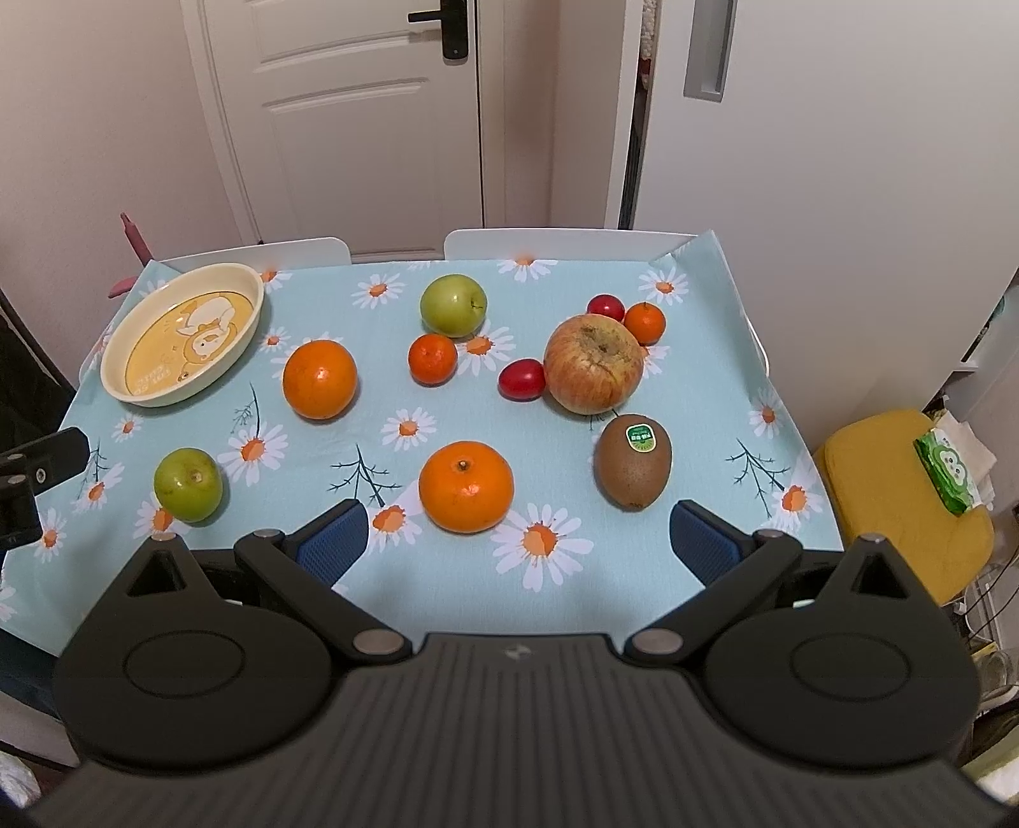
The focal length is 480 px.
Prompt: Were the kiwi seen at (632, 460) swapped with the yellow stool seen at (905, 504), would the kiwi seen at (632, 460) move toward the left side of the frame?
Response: no

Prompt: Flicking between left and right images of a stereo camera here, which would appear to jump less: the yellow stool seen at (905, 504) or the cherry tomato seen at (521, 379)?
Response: the yellow stool

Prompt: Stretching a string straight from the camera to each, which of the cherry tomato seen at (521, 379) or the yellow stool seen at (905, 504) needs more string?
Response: the yellow stool

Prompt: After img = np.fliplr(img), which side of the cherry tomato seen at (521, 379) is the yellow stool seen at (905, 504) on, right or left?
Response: left

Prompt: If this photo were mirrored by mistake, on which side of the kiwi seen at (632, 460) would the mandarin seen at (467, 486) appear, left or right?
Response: right

